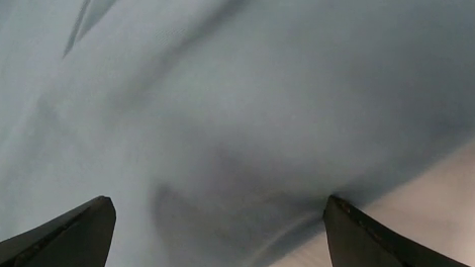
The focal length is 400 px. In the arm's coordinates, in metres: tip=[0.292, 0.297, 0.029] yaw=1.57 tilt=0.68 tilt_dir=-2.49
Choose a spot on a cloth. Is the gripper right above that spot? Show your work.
Cloth: pixel (214, 72)
Spot straight below the gripper: (235, 194)
Error right in the image ~ -0.010 m
Error up in the image ~ 0.048 m
Image right, in the arm's axes = (cos(yaw), sin(yaw)) = (cos(1.57), sin(1.57)) = (0.001, 1.000)
Image up, in the arm's axes = (-sin(yaw), cos(yaw)) = (-1.000, 0.001)
Move = error right * image right + error up * image up = -0.010 * (0.001, 1.000) + 0.048 * (-1.000, 0.001) = (-0.048, -0.010) m
New position = tip + move = (0.292, 0.297) + (-0.048, -0.010) = (0.244, 0.287) m
Distance to move = sqrt((-0.048)**2 + (-0.010)**2) = 0.049 m
Lined up (within 0.02 m)? 0.049 >= 0.02, so no
